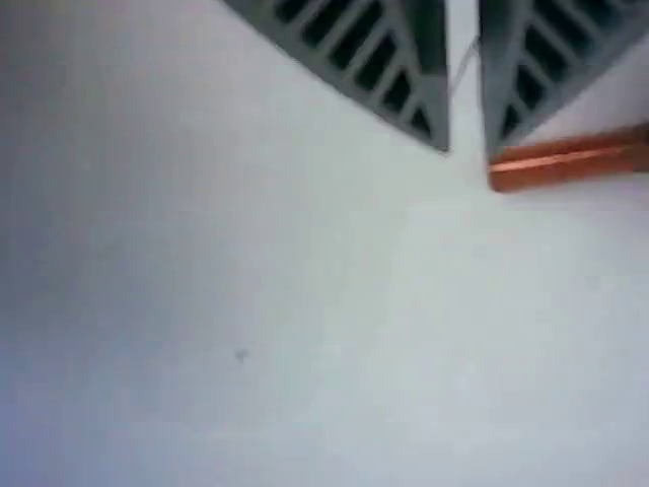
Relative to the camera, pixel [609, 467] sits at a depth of 8.1 in.
